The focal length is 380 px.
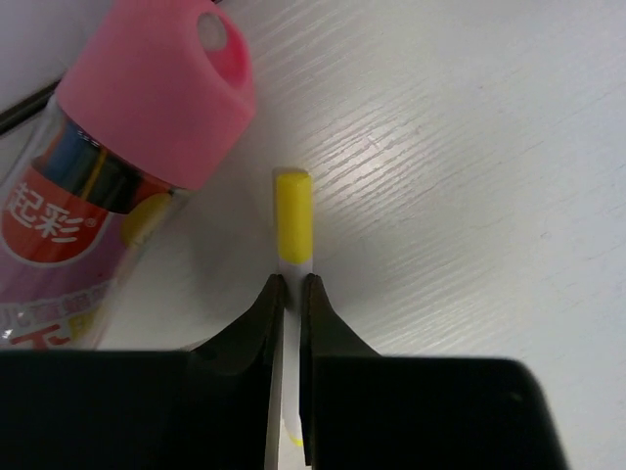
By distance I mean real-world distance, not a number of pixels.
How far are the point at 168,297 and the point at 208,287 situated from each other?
0.052 feet

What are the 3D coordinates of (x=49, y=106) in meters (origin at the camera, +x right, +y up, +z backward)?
(-0.063, 0.032, -0.091)

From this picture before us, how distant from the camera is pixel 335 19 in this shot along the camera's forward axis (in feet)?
0.38

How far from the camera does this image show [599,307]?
174 millimetres

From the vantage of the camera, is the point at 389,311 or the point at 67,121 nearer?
the point at 67,121

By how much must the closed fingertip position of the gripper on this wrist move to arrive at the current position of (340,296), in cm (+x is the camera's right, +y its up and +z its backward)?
(1.7, -0.6, -0.5)

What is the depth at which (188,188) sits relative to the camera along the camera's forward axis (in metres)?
0.10

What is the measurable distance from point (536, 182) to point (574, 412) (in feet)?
0.44

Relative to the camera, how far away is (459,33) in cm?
12.3

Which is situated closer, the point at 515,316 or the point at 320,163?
the point at 320,163

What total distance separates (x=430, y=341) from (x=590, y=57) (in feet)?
0.40

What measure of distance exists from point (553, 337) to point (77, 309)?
0.19 metres

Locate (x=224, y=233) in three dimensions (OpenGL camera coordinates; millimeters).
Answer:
(-32, 3, -139)

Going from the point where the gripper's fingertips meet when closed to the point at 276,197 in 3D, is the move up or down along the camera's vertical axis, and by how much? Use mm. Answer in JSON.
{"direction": "up", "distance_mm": 32}

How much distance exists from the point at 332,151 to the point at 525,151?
73 mm

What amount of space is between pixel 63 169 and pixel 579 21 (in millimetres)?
161

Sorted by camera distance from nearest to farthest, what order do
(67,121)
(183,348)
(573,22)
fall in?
(67,121) < (573,22) < (183,348)

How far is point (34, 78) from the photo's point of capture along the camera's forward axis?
0.366 feet

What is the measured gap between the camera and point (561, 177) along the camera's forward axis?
146mm

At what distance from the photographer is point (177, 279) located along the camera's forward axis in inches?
5.65

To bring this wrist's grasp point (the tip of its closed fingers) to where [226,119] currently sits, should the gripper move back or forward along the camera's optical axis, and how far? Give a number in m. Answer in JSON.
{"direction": "back", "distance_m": 0.056}

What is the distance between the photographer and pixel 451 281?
15.8 centimetres

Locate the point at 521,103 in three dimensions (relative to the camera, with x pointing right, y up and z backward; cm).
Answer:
(7.3, 4.8, -13.4)

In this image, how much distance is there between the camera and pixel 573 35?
0.417 feet

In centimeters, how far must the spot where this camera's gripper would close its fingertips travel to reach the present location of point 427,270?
5.3

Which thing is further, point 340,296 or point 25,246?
point 340,296

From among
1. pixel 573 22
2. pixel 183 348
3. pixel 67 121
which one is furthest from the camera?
pixel 183 348
